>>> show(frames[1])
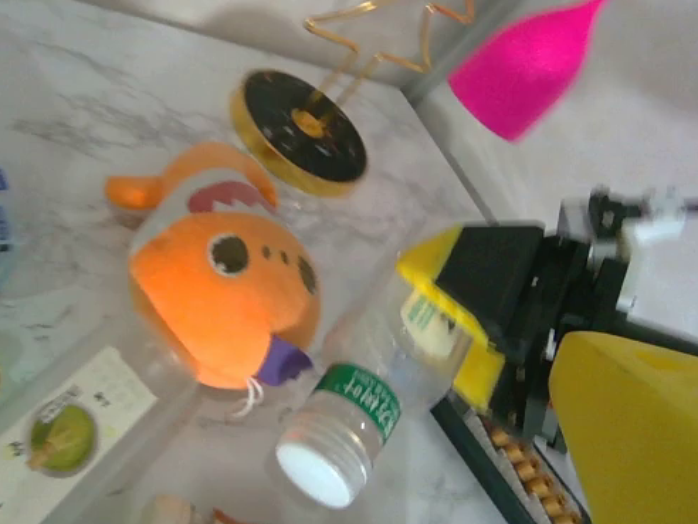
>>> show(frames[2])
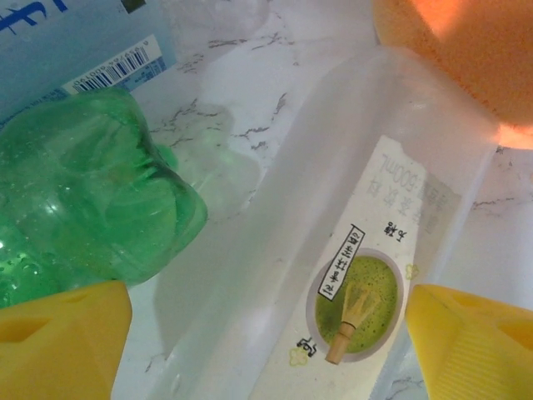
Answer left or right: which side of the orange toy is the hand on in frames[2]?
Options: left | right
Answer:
left
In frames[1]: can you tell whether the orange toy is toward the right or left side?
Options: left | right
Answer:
left
